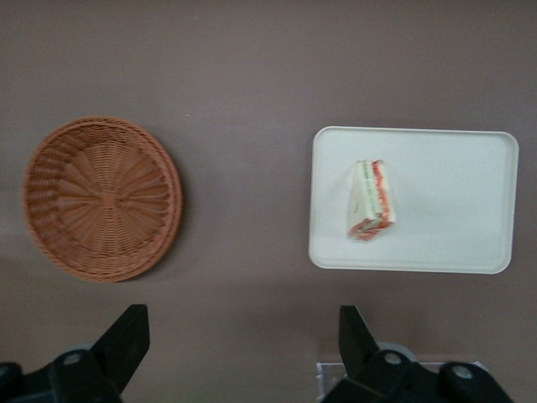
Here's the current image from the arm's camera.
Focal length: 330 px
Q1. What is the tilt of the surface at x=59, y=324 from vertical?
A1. 90 degrees

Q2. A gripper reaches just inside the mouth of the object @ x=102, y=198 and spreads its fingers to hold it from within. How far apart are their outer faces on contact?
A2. 27.0 centimetres

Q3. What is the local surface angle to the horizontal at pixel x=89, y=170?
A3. 3 degrees

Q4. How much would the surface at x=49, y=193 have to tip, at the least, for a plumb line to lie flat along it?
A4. 40 degrees

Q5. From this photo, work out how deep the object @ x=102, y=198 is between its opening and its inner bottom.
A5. 4.3 centimetres

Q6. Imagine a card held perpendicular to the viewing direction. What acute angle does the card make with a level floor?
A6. 2 degrees

